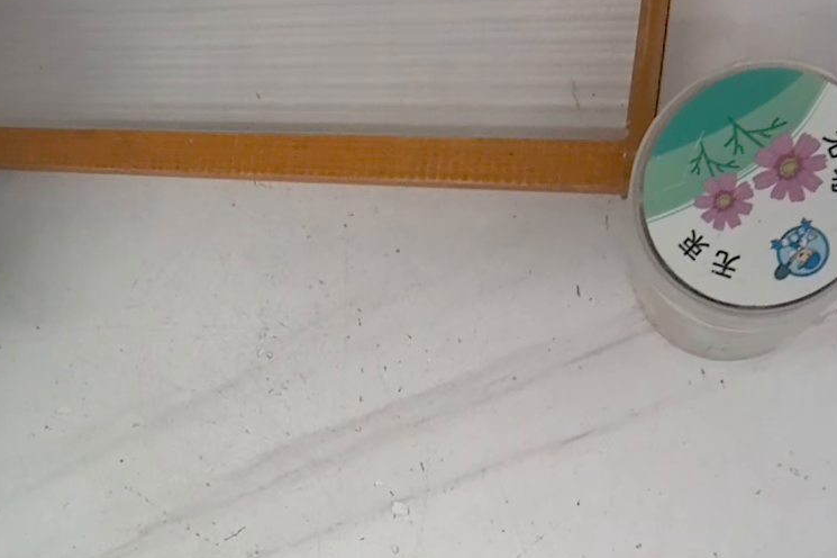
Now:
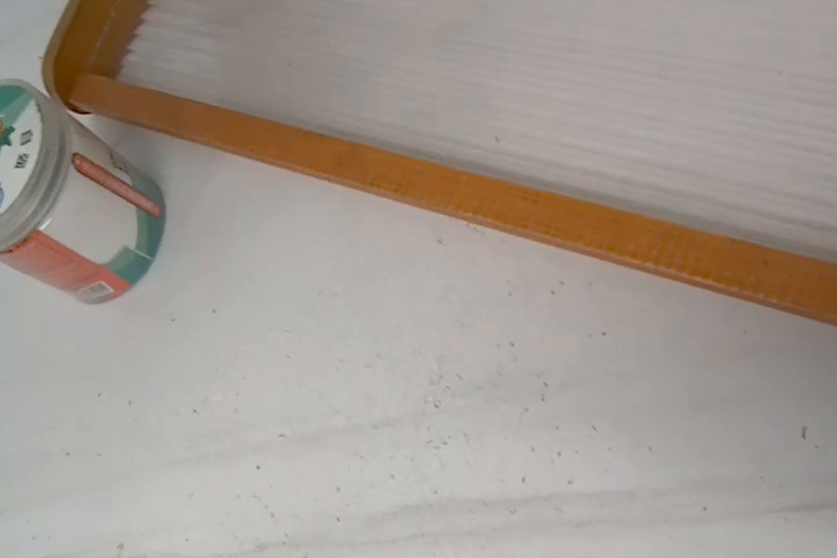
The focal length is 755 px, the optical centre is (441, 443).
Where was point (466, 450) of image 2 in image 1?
[305, 389]
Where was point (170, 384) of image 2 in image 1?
[14, 409]
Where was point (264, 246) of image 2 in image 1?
[69, 253]
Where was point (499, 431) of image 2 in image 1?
[329, 363]
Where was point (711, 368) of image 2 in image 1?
[493, 256]
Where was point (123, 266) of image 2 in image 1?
out of view
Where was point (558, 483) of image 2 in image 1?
[391, 393]
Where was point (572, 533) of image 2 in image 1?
[412, 433]
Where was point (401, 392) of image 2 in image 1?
[234, 353]
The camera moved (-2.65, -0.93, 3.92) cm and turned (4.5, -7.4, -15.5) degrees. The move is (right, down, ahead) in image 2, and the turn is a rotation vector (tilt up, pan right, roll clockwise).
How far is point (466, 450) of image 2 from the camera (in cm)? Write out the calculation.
Same point in image 1: (305, 389)
Lens distortion: small
With the camera's turn undone = (305, 389) rotated by (-4.5, 7.4, 15.5) degrees = (414, 427)
Disparity in x = 414 - 466 = -52 px
Pixels from centre = 414 - 441 = -27 px
Depth = (focal length · move right - pixels from centre · move ahead) / disparity = (755 · (-2.65) - (-27) · 3.92) / (-52) = (-2000.75 - (-105.84)) / (-52) = -1894.91 / (-52) = 36.4 cm
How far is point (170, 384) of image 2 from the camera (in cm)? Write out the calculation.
Same point in image 1: (14, 409)
Lens distortion: small
With the camera's turn undone = (14, 409) rotated by (-4.5, 7.4, 15.5) degrees = (150, 375)
Disparity in x = 150 - 170 = -20 px
Pixels from centre = 150 - 441 = -291 px
Depth = (focal length · move right - pixels from centre · move ahead) / disparity = (755 · (-2.65) - (-291) · 3.92) / (-20) = (-2000.75 - (-1140.72)) / (-20) = -860.03 / (-20) = 43.0 cm
